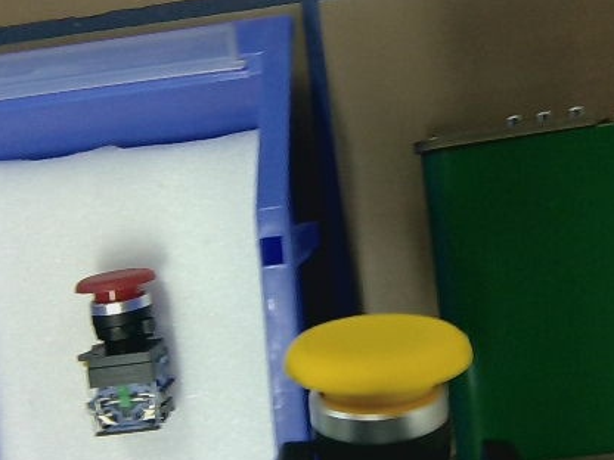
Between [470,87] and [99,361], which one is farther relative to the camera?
[470,87]

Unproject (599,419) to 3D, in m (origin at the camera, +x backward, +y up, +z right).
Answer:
(-0.310, -0.088, 0.136)

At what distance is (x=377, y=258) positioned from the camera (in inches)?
15.18

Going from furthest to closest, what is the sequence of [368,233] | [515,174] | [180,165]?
[368,233], [180,165], [515,174]

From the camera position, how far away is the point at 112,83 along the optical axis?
1.071 feet

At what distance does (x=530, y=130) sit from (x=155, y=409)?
0.22 m

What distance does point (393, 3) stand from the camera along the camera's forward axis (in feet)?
1.24

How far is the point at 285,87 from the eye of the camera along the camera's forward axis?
0.30 meters

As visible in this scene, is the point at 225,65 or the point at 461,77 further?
the point at 461,77

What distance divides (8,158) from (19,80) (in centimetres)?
5.3

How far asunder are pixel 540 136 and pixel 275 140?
123 mm

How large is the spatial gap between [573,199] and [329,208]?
0.14 metres

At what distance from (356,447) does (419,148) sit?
0.665 feet

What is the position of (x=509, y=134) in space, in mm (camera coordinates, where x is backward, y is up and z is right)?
(-305, 43, 92)

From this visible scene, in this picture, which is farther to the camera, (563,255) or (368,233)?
(368,233)

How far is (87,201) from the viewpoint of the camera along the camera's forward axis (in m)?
0.37

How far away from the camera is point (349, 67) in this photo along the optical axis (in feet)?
1.25

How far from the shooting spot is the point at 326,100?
0.38 m

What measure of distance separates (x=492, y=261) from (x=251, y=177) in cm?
13.0

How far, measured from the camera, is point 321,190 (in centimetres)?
38.7

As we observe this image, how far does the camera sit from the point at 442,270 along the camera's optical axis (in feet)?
1.04

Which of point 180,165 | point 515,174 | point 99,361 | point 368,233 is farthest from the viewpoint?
point 368,233

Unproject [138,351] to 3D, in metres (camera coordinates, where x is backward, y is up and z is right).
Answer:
(-0.339, -0.059, -0.082)
